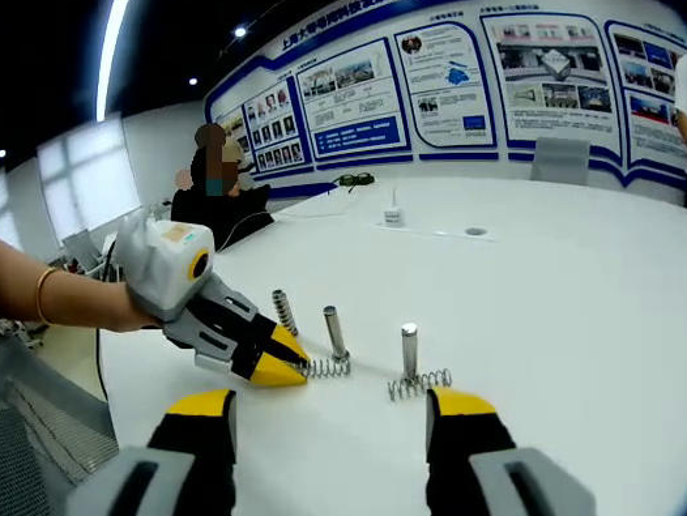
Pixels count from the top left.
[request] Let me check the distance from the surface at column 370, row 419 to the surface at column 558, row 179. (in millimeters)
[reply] About 1695 millimeters.
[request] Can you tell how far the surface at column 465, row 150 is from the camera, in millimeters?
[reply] About 1931 millimeters.
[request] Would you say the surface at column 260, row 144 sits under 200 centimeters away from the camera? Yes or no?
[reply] No.
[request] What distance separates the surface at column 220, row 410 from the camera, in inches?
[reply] About 3.2 inches.
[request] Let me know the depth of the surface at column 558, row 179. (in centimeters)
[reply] About 118.9 centimeters.
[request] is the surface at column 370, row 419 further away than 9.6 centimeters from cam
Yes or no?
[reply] Yes.
